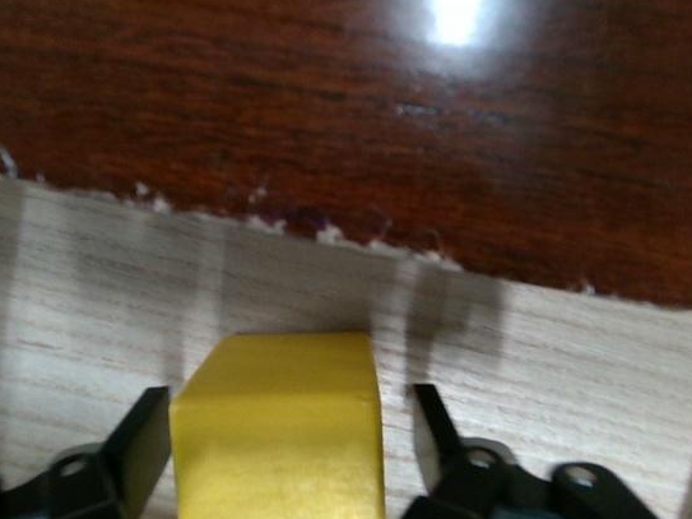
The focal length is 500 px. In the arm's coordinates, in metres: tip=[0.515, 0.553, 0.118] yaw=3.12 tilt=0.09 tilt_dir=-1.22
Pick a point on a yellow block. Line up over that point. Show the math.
Yellow block: pixel (275, 423)
Where the gripper would land: (291, 400)
Offset right in the image ≈ 0.001 m
Offset up in the image ≈ 0.016 m, after correcting for the viewing angle (in raw pixels, the point is below the landing spot)
Image right, in the arm's axes = (cos(yaw), sin(yaw)) = (cos(3.12), sin(3.12)) = (-1.000, 0.022)
Image up, in the arm's axes = (-sin(yaw), cos(yaw)) = (-0.022, -1.000)
Move = offset right × image right + offset up × image up = 0.001 × (-1.000, 0.022) + 0.016 × (-0.022, -1.000) = (-0.001, -0.016) m
Target = tip + move = (0.515, 0.553) + (-0.001, -0.016) = (0.514, 0.537) m
Distance to move = √((-0.001)² + (-0.016)²) = 0.016 m
Already lined up (within 0.02 m)? 0.016 < 0.02, so yes
